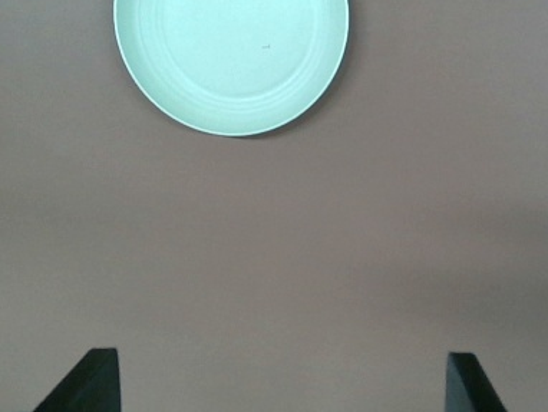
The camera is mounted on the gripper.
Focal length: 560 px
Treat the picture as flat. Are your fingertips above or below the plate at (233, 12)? below
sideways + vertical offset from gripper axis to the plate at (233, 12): 0.077 meters left, 0.162 meters up
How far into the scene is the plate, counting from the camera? approx. 0.553 meters
